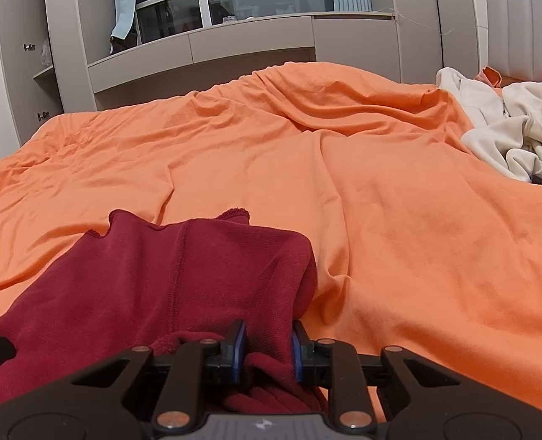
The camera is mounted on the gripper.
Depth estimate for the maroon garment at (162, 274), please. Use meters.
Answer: approx. 0.194m
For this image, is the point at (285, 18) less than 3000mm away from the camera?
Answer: yes
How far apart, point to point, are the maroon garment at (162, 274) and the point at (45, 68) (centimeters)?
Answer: approx. 247.0cm
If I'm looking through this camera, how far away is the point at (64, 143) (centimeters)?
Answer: approx. 105.0cm
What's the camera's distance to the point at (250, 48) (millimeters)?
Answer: approx. 1532mm
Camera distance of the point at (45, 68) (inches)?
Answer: approx. 64.9in
